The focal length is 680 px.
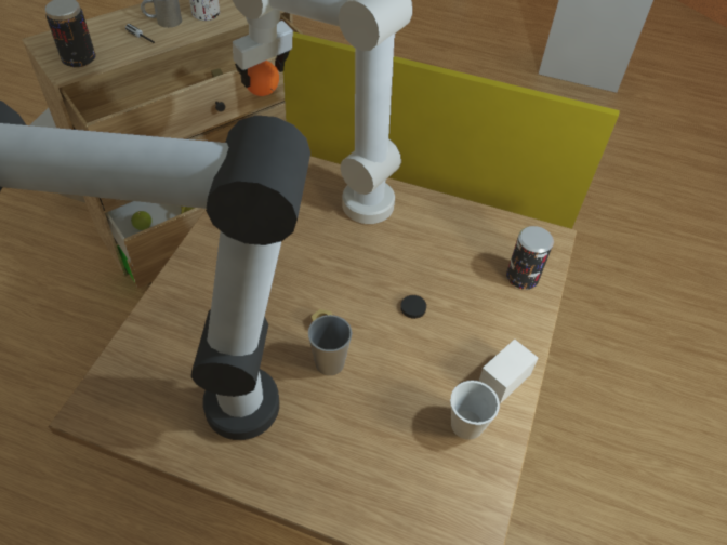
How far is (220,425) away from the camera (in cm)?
111.2

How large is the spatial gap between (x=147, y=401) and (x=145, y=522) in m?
0.81

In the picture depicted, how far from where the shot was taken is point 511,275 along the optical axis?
1349 mm

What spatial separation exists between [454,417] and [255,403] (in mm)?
326

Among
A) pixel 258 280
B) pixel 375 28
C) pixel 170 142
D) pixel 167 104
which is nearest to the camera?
pixel 170 142

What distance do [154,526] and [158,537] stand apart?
1.39 inches

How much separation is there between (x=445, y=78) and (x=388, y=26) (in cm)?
44.1

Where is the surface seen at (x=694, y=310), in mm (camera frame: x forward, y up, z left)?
(2343, -131, -1130)

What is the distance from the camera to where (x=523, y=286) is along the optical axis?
1.35 m

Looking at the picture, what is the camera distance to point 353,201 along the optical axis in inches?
56.94

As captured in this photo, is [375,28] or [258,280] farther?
[375,28]

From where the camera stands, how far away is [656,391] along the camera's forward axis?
7.009 feet

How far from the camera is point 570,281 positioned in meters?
2.40

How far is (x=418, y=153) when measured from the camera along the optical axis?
1.72 meters

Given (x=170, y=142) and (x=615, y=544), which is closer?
(x=170, y=142)

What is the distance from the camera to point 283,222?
0.72 meters

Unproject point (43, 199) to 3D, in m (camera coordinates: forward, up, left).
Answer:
(2.551, 0.275, 1.203)
